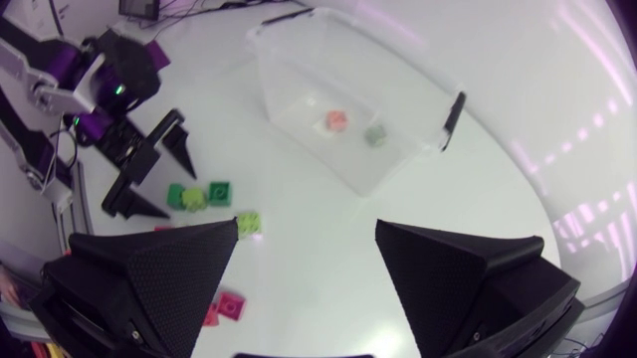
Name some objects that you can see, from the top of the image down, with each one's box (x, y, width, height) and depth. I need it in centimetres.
1. clear plastic bin: [247, 8, 208, 188], 21.2 cm
2. red toy block: [326, 110, 21, 21], 26.0 cm
3. lime green toy block: [208, 182, 24, 24], 31.5 cm
4. lime green toy block: [167, 183, 18, 28], 28.7 cm
5. lime green toy block: [181, 188, 26, 24], 28.8 cm
6. lime green toy block: [237, 212, 24, 24], 29.3 cm
7. red toy block: [217, 292, 29, 29], 23.6 cm
8. red toy block: [203, 303, 16, 23], 22.0 cm

